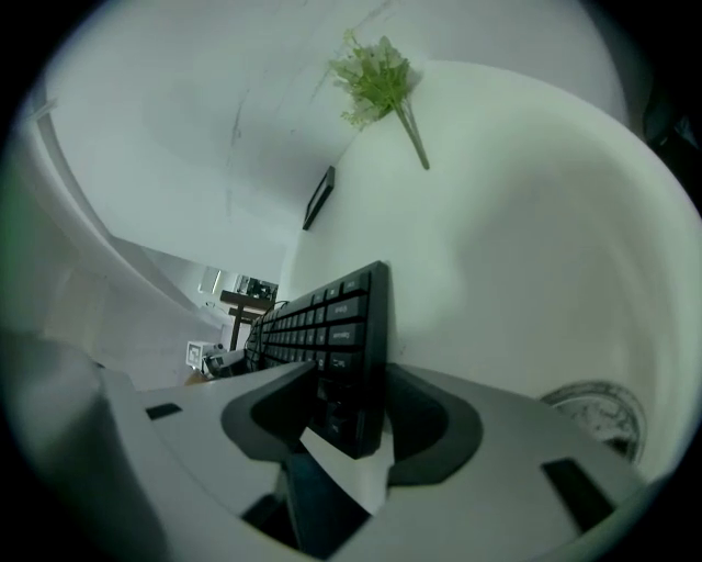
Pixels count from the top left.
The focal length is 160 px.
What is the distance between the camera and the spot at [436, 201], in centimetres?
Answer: 11.4cm
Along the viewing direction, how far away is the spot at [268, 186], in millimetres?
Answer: 469mm
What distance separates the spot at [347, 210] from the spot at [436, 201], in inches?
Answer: 6.6in
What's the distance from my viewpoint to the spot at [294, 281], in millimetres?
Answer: 436mm
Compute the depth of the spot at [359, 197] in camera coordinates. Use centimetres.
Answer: 23.0cm
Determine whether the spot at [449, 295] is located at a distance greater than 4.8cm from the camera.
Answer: yes
